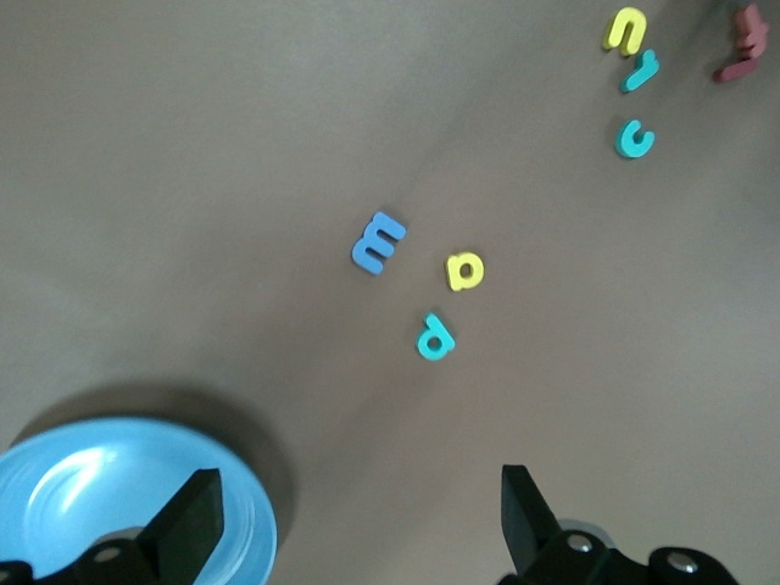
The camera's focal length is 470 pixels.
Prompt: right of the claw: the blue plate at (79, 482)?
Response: Nope.

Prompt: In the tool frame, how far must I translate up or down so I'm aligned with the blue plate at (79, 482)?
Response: Down by 7.3 cm.

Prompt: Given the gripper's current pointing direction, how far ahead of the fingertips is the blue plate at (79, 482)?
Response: 14.0 cm.

